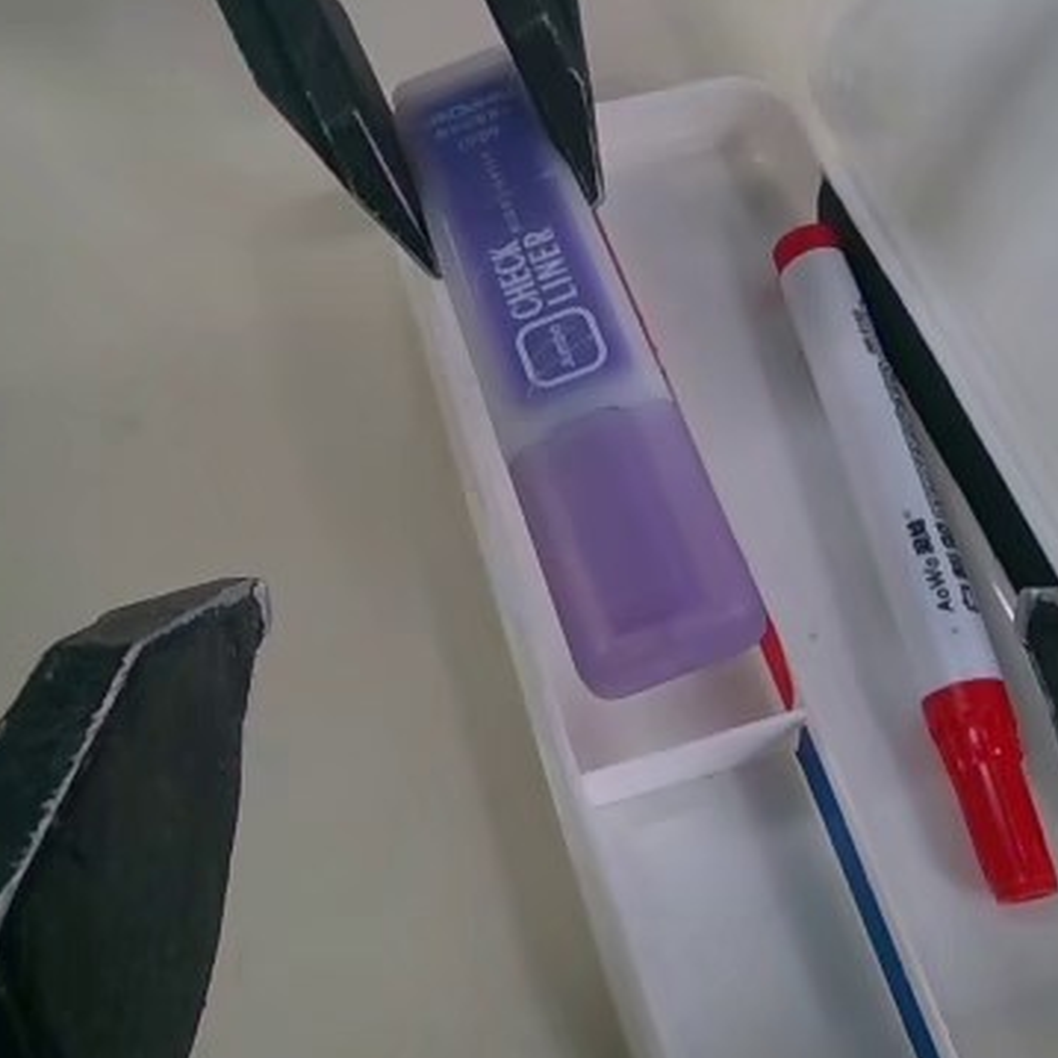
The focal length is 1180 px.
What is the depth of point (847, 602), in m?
0.199
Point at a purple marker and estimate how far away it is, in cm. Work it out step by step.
Pixel: (640, 558)
Endpoints: (486, 402), (648, 338)
Size in pixels = √((648 − 486)² + (402 − 338)²) = 174 px
Real size ≈ 2.5 cm
Distance = focal length × real size ÷ size in pixels = 1180 × 2.5 ÷ 174 = 17.0 cm
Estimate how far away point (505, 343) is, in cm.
17.4
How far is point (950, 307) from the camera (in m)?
0.218
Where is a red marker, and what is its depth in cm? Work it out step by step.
Pixel: (929, 587)
Endpoints: (806, 227), (1031, 897)
Size in pixels = √((1031 − 806)² + (897 − 227)²) = 707 px
Real size ≈ 12.7 cm
Distance = focal length × real size ÷ size in pixels = 1180 × 12.7 ÷ 707 = 21.2 cm
